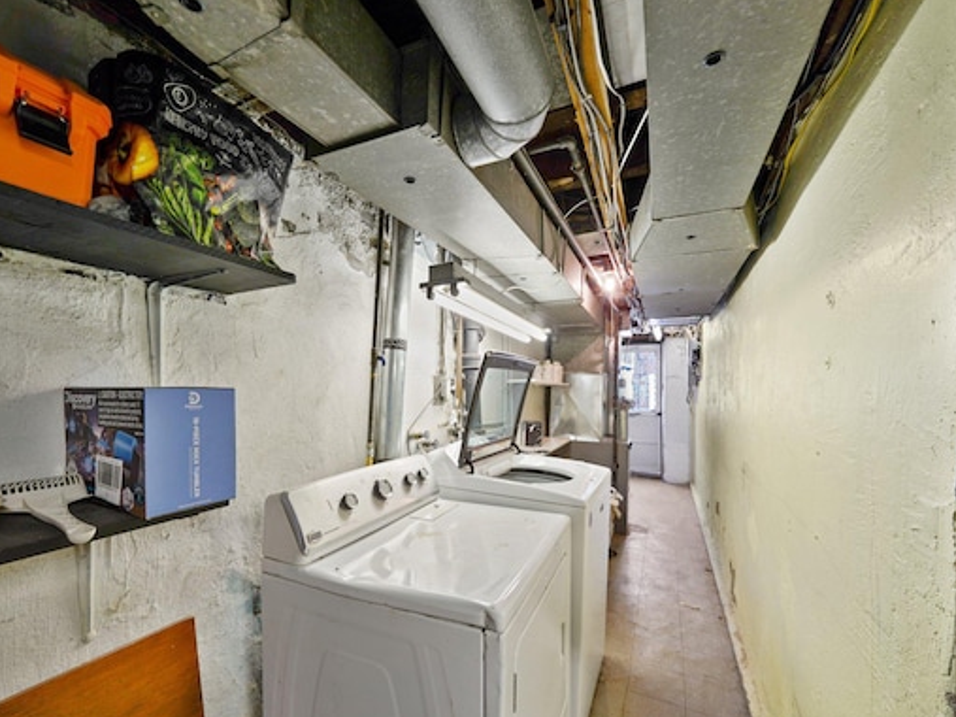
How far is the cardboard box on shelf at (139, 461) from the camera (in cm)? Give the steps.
Opposite edges: (65, 453), (236, 453)
Physical size ≈ 38.8 cm
Apparent size = 236 − 65 = 171 px
Focal length ≈ 410 px
Distance from the camera = focal length × physical size / apparent size = 410 × 38.8 / 171 = 93.0 cm
